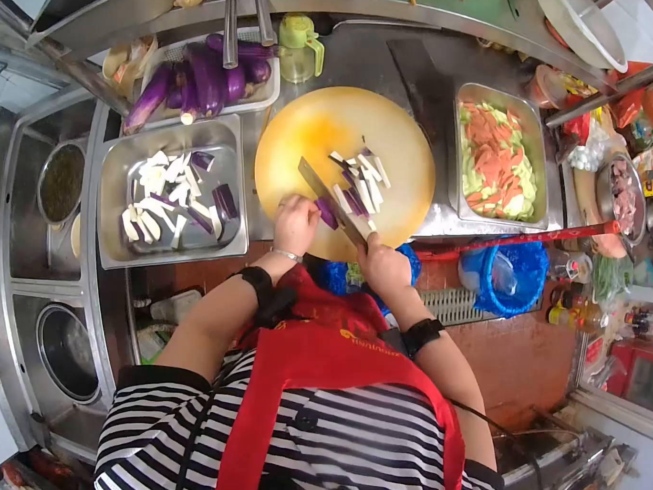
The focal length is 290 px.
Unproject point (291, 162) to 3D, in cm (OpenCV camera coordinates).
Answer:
(-6.9, -16.1, 55.5)

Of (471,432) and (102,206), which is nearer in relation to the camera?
(471,432)

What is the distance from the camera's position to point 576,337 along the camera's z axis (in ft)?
5.00

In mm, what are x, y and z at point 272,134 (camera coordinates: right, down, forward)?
(-110, -224, 558)

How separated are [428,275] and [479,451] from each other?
1240 millimetres

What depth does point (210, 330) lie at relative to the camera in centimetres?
32.0

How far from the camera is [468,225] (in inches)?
24.97

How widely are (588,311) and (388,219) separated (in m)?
1.65

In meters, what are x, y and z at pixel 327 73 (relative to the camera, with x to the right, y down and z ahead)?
(0.000, -0.394, 0.592)

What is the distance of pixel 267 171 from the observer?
1.819 feet

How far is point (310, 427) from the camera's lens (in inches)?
7.46

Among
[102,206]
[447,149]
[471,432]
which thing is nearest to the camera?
[471,432]

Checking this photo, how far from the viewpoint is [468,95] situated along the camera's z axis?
59.1 cm

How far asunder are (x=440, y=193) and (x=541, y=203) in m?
0.26

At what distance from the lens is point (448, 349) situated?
0.38 metres

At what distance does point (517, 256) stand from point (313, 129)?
122.5cm

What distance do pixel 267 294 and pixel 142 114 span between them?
0.43 m

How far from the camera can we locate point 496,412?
1.42 metres

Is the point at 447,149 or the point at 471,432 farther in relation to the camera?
the point at 447,149

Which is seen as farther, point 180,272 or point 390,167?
point 180,272

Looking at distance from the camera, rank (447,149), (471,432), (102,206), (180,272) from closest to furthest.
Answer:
(471,432), (102,206), (447,149), (180,272)

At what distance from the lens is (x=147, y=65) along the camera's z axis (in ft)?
1.60

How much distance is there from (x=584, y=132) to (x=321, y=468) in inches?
37.09
